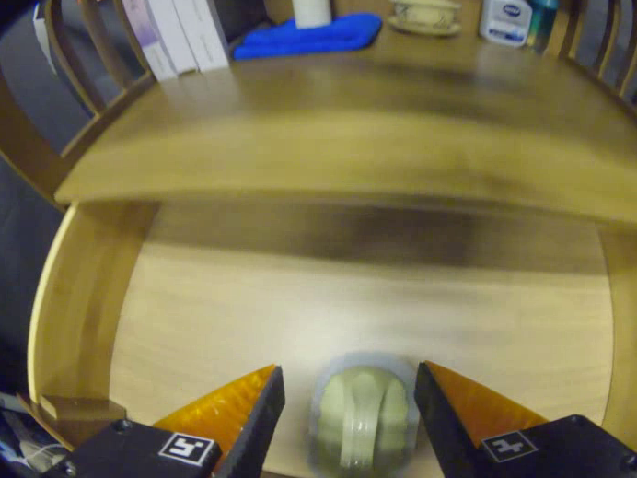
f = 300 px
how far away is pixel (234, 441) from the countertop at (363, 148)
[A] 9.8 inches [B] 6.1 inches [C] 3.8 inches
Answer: [B] 6.1 inches
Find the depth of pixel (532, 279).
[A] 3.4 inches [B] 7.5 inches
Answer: [B] 7.5 inches
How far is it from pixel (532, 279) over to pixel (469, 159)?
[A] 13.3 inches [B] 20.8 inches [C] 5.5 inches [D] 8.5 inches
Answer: [C] 5.5 inches
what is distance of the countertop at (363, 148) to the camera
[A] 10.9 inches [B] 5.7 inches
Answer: [B] 5.7 inches
